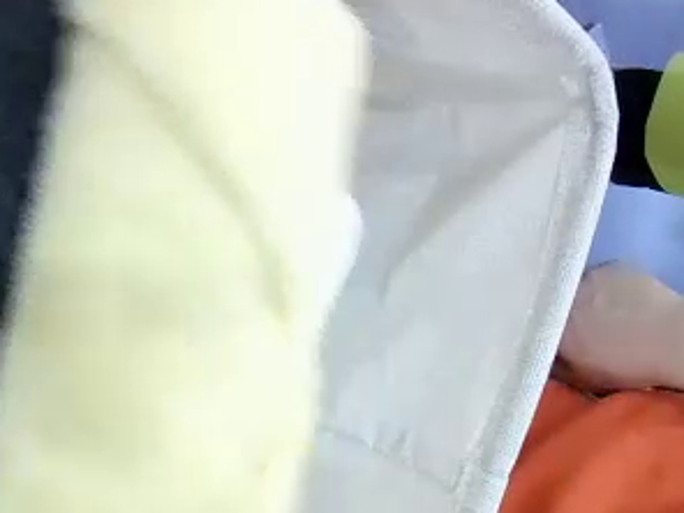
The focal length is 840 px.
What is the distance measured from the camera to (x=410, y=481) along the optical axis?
283 mm

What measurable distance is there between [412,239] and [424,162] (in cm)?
2.8

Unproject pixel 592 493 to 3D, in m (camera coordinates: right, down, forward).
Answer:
(0.157, 0.141, 0.486)

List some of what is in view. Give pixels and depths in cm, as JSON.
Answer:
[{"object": "pale yellow towel", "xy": [179, 324], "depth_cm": 18.2}]

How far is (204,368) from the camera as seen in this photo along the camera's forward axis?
18.4 centimetres

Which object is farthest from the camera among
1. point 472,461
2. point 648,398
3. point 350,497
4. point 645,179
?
point 645,179

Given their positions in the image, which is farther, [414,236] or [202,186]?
[414,236]

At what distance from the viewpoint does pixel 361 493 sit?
11.56 inches

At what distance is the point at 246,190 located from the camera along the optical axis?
181mm

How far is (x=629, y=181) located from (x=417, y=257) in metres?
1.66

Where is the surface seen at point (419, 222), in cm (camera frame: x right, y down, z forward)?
(2.8, -1.3, 30.6)

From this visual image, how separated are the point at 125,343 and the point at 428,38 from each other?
14.7cm

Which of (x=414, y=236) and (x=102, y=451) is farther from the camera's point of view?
(x=414, y=236)

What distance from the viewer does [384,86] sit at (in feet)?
1.01

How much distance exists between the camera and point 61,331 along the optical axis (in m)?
0.18

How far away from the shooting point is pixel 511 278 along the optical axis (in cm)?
27.5

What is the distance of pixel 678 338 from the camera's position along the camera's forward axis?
528 millimetres

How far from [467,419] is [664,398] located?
31.1cm
